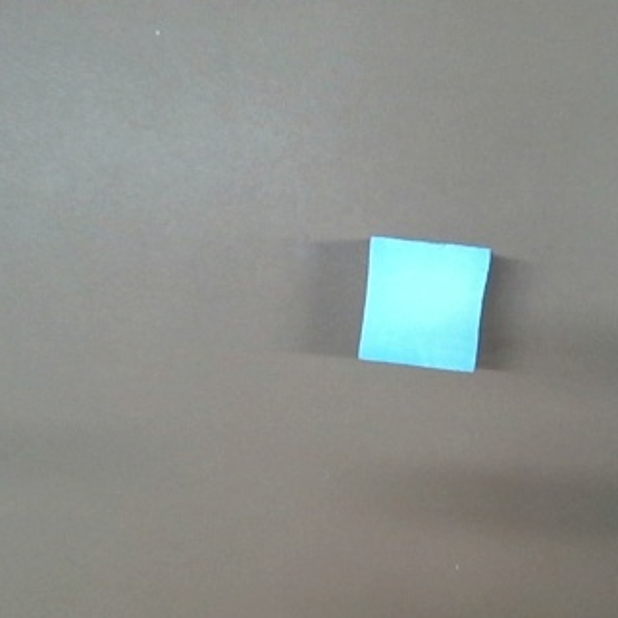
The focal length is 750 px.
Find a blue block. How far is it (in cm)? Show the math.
Position in the image: (426, 287)
Edges: (418, 365), (431, 244)
Apparent size = √((431 - 418)² + (365 - 244)²) = 122 px
Physical size ≈ 5.9 cm
Depth = focal length × physical size / apparent size = 750 × 5.9 / 122 = 36.3 cm
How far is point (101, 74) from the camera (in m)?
0.40
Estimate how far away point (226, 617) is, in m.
0.47
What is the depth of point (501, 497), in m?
0.45
